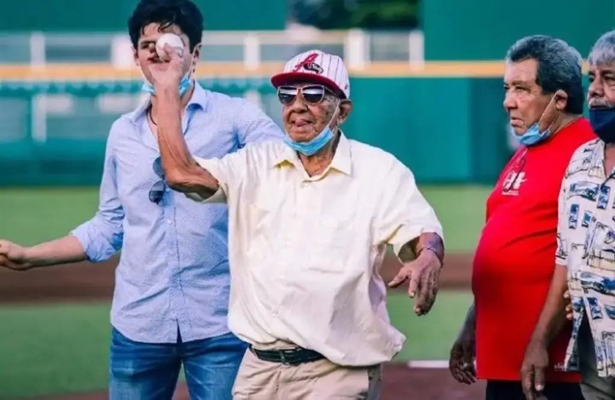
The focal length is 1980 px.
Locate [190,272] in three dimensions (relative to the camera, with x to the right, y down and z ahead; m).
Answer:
(-0.45, 0.28, 7.60)

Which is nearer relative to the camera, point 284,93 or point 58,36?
point 284,93

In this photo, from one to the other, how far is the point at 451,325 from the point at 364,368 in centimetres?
1083

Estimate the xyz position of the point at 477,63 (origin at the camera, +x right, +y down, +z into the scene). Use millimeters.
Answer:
(3120, -2513, 36384)

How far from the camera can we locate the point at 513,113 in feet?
24.7

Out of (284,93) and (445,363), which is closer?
(284,93)

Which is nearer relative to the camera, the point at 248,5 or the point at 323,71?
the point at 323,71

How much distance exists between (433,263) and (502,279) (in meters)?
1.33

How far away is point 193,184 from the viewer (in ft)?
21.8

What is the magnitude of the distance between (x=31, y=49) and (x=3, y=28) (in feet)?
3.01

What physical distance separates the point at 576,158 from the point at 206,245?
4.98 ft

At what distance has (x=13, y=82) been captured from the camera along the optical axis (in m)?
37.0

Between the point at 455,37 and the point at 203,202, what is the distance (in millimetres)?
29822

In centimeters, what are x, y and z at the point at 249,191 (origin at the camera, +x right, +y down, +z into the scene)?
(-20, -3, 672)

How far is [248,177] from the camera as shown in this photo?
6746 millimetres

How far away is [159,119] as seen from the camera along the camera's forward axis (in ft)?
22.2

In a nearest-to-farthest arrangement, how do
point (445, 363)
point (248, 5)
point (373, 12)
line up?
point (445, 363), point (248, 5), point (373, 12)

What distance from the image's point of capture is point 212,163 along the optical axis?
6.75m

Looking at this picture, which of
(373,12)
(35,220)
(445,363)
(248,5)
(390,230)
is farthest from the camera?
(373,12)

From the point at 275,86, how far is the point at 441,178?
3128 centimetres

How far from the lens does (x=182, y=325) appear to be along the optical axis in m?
7.56

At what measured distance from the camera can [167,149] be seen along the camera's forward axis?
22.0ft

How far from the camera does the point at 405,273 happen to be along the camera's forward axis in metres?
6.04
